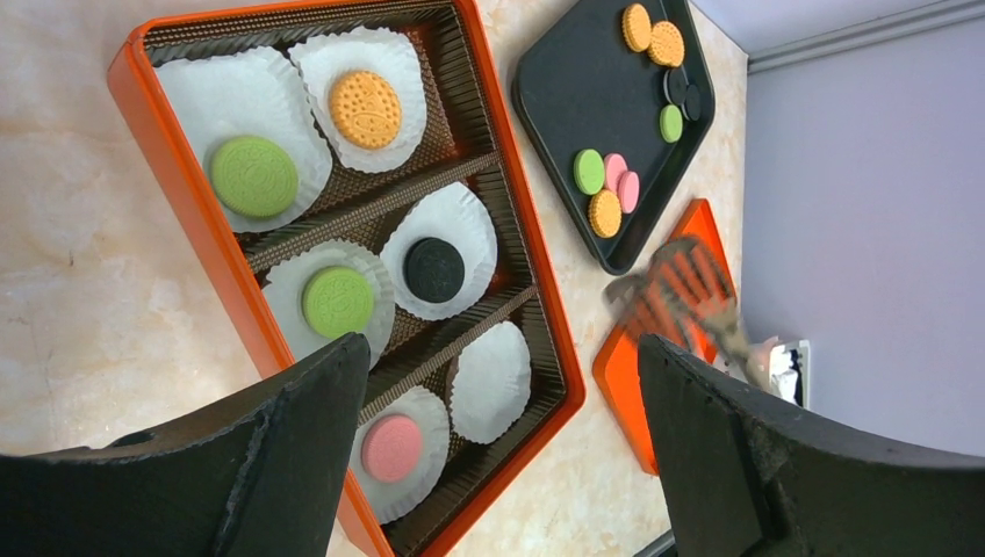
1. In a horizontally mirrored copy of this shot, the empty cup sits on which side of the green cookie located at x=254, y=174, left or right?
left
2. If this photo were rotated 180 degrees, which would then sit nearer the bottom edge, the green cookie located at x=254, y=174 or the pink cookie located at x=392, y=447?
the green cookie
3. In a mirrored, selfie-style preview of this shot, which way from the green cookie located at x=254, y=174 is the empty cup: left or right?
left
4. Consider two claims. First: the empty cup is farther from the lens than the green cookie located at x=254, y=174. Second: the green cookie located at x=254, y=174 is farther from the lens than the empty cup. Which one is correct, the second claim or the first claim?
the first claim
